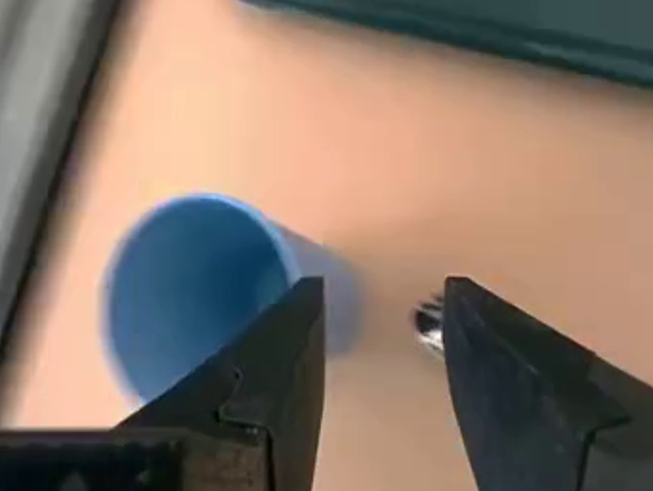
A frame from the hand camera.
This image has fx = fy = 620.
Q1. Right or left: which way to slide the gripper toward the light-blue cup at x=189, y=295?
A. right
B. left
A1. B.

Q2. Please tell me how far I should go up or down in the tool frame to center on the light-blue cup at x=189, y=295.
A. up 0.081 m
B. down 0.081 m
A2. B.

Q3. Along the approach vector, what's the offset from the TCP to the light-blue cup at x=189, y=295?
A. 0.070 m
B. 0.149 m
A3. B.

